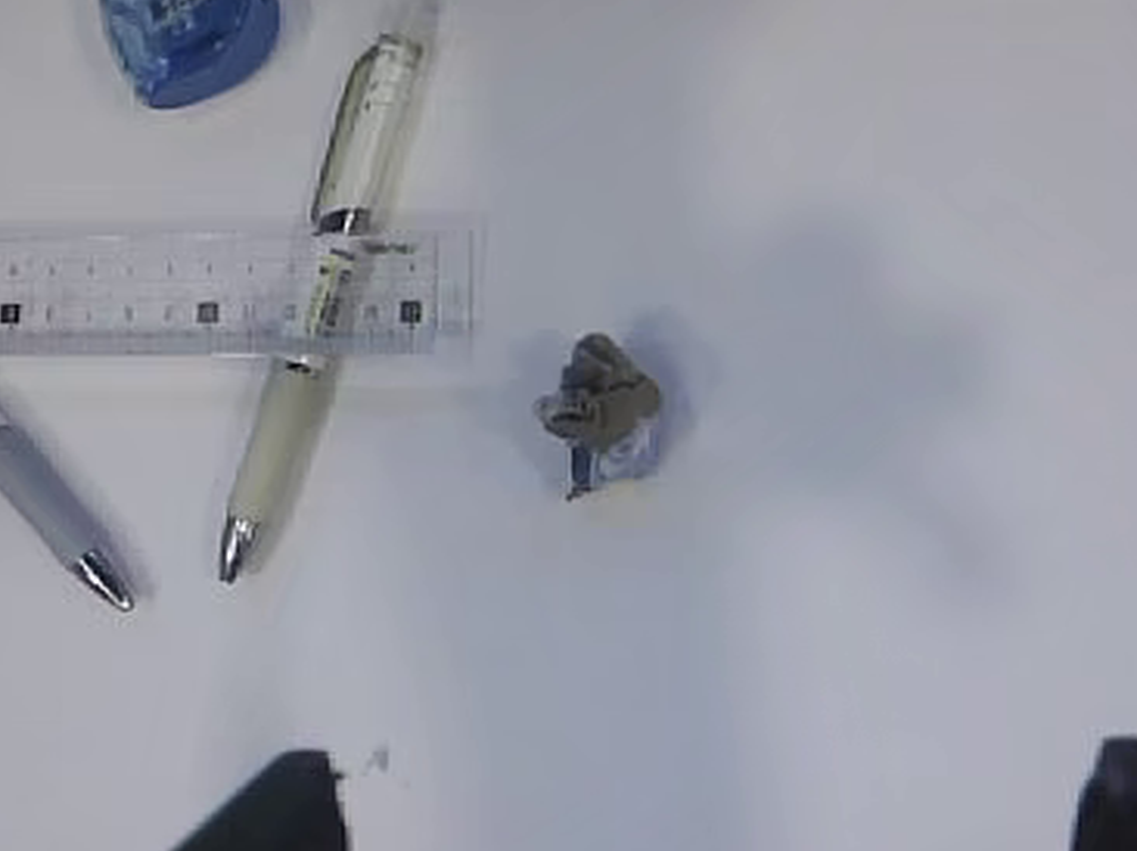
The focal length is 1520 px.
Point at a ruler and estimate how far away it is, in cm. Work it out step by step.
Pixel: (13, 293)
Edge pixels: (138, 234), (138, 352)
Apparent span = 352 − 234 = 118 px
Physical span ≈ 3.0 cm
Distance = focal length × physical span ÷ apparent span = 1520 × 3.0 ÷ 118 = 38.6 cm
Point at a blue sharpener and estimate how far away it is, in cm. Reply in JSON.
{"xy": [187, 1], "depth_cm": 37.0}
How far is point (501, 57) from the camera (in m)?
0.378
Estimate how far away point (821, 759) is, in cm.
35.6
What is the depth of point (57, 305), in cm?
37.9
